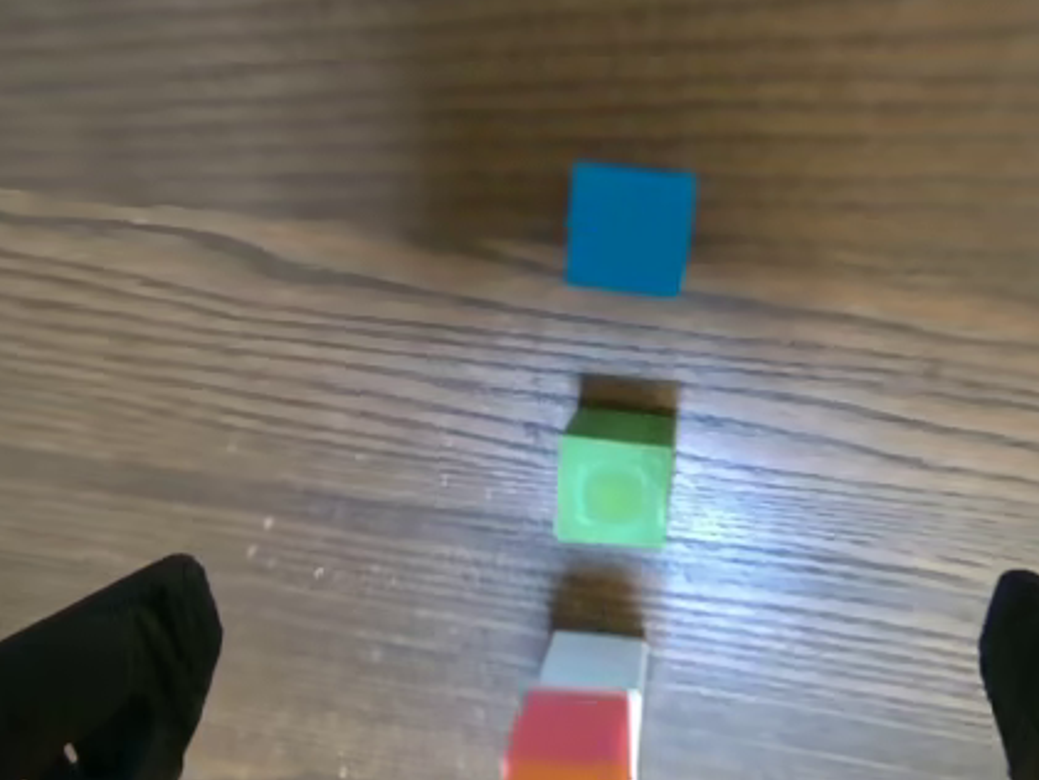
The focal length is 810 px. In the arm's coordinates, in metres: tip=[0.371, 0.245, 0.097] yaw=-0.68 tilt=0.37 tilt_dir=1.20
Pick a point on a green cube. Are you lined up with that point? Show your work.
Green cube: at (615, 485)
Where the gripper would land: (644, 445)
Gap right in the image: about -0.006 m
Gap up in the image: about -0.010 m
Image right, in the arm's axes = (cos(yaw), sin(yaw)) = (cos(-0.68), sin(-0.68)) = (0.778, -0.629)
Image up, in the arm's axes = (-sin(yaw), cos(yaw)) = (0.629, 0.778)
Move = gap right * image right + gap up * image up = -0.006 * (0.778, -0.629) + (-0.010) * (0.629, 0.778) = (-0.011, -0.004) m
New position = tip + move = (0.371, 0.245) + (-0.011, -0.004) = (0.360, 0.241) m
Length of the move = sqrt((-0.011)^2 + (-0.004)^2) = 0.012 m
Lined up (within 0.02 m)? 0.012 < 0.02, so yes
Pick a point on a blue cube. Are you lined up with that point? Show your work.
Blue cube: at (628, 225)
Where the gripper would land: (644, 445)
Gap right in the image: about -0.005 m
Gap up in the image: about 0.049 m
Image right, in the arm's axes = (cos(yaw), sin(yaw)) = (cos(-0.68), sin(-0.68)) = (0.778, -0.629)
Image up, in the arm's axes = (-sin(yaw), cos(yaw)) = (0.629, 0.778)
Move = gap right * image right + gap up * image up = -0.005 * (0.778, -0.629) + 0.049 * (0.629, 0.778) = (0.027, 0.041) m
New position = tip + move = (0.371, 0.245) + (0.027, 0.041) = (0.398, 0.286) m
Length of the move = sqrt(0.027^2 + 0.041^2) = 0.049 m
Lined up (within 0.02 m)? 0.049 >= 0.02, so no
